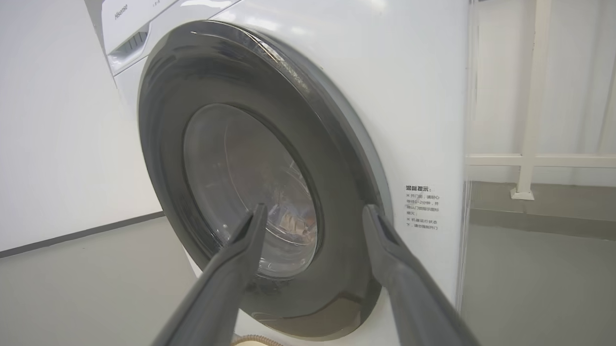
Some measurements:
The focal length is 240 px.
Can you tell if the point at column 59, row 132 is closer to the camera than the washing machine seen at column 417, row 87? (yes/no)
no
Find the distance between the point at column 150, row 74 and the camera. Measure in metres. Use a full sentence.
The point at column 150, row 74 has a depth from the camera of 0.335 metres.
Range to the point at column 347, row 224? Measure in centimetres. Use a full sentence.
Seen from the camera, the point at column 347, row 224 lies at a depth of 24.6 centimetres.
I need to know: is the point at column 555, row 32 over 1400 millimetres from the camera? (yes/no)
no
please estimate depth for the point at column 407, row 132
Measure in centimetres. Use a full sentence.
The point at column 407, row 132 appears at a camera distance of 20.8 centimetres.
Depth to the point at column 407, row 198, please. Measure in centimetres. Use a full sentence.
The point at column 407, row 198 is at a depth of 23.0 centimetres.
